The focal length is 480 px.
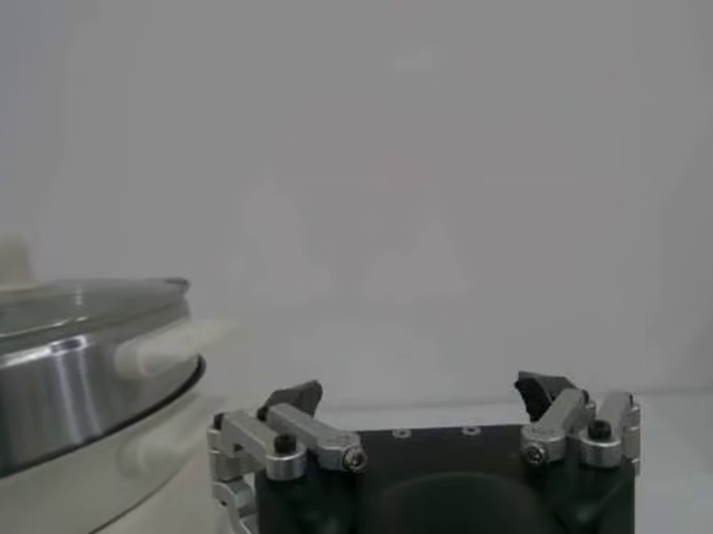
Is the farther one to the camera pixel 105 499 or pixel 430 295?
pixel 430 295

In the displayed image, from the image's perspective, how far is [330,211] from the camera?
0.623 meters

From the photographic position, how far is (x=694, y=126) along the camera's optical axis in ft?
1.737

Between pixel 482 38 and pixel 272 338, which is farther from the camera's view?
pixel 272 338

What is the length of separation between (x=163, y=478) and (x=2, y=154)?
57.8 centimetres

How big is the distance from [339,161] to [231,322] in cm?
26.5

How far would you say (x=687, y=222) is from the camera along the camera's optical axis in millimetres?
548

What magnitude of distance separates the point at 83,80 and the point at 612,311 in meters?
0.744

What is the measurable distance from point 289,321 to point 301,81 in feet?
1.011

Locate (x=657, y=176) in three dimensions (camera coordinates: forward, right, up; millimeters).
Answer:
(546, 361, 109)

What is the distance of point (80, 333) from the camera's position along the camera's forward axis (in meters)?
0.298

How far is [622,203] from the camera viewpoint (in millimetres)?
558

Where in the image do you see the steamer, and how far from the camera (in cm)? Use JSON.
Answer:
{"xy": [29, 399], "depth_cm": 27.6}

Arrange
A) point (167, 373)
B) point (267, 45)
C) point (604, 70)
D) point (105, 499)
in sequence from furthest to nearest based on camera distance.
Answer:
point (267, 45)
point (604, 70)
point (167, 373)
point (105, 499)

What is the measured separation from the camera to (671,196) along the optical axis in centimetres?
54.6

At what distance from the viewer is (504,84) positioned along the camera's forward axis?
0.560 m

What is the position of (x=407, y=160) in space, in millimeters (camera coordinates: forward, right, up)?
(594, 64, 132)

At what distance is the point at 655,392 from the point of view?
58.5 cm
